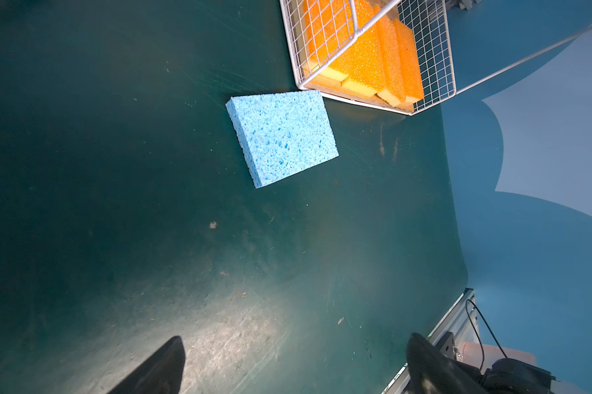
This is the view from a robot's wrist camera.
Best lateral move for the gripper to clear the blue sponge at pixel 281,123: right.
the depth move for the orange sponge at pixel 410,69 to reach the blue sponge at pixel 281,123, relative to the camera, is closer
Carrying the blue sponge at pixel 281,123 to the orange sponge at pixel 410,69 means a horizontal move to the right in the frame.
